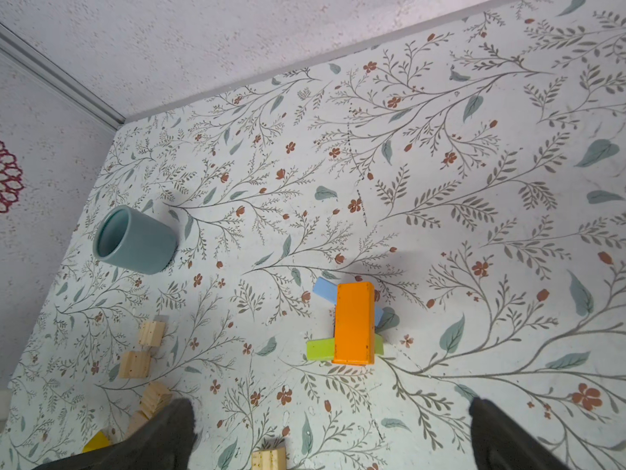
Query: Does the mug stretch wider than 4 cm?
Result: Yep.
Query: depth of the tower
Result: 22 cm.
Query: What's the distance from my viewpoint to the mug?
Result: 37 cm.
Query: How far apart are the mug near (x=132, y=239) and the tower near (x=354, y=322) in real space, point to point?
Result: 32 cm.
